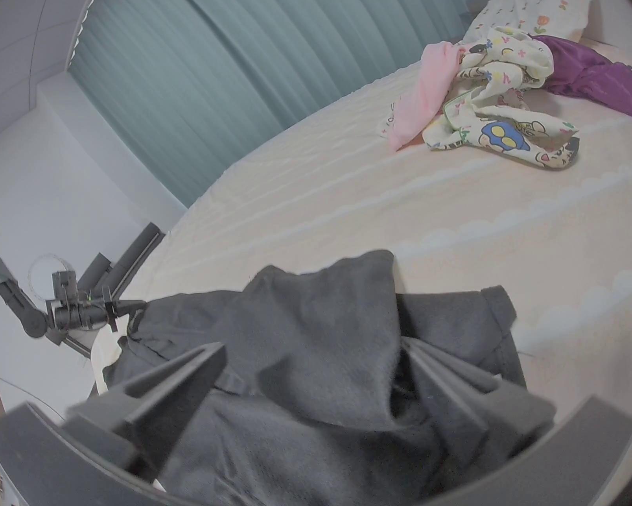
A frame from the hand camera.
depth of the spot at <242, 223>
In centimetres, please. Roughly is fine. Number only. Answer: 37
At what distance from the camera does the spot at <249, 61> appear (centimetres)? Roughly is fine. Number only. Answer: 102
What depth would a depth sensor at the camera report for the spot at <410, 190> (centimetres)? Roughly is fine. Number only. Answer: 18
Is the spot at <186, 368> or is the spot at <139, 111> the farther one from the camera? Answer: spot at <139, 111>
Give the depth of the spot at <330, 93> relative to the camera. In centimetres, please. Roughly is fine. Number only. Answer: 115
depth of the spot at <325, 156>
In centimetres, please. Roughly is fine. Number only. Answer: 37
